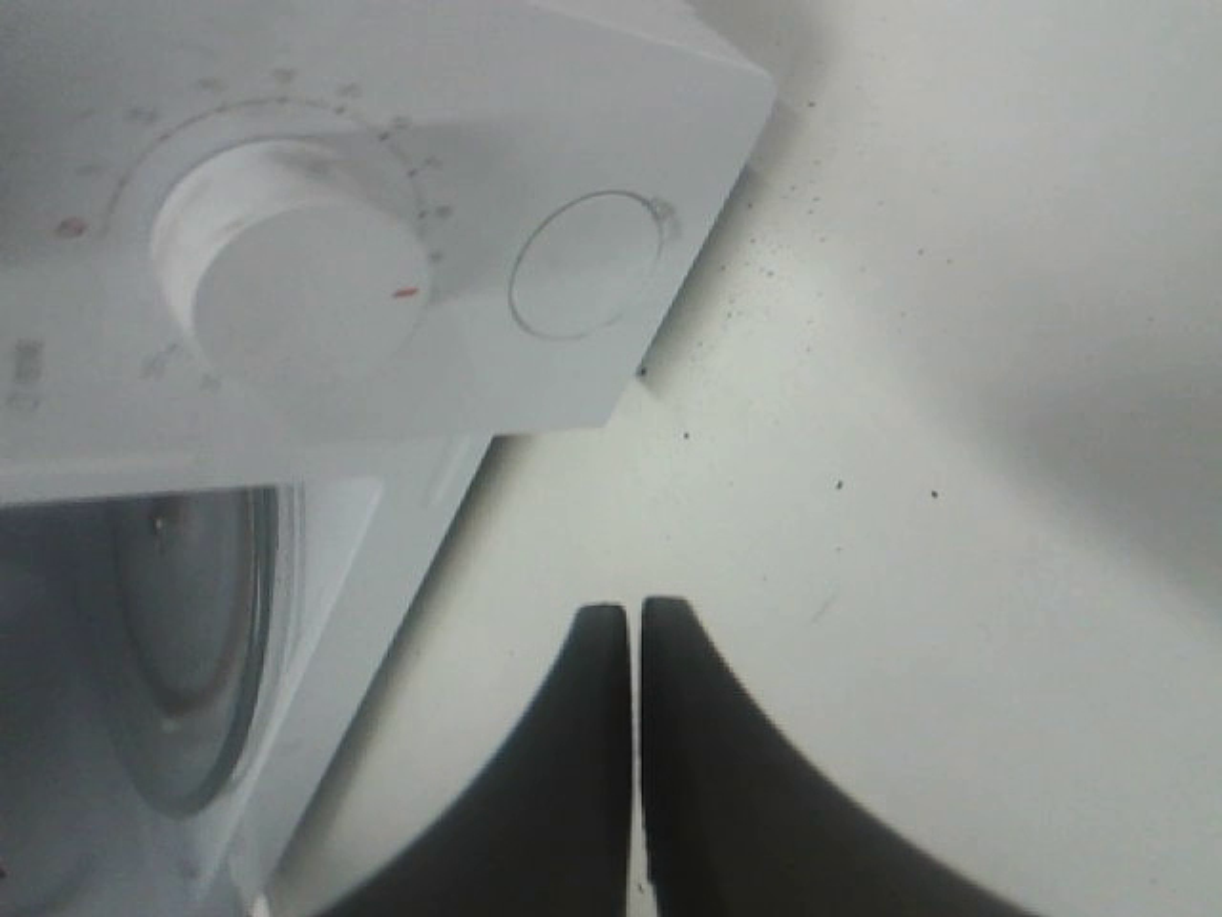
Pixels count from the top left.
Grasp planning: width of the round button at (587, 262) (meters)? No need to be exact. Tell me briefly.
0.03 meters wide.
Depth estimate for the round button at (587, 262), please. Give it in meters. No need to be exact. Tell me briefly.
0.18 meters from the camera.
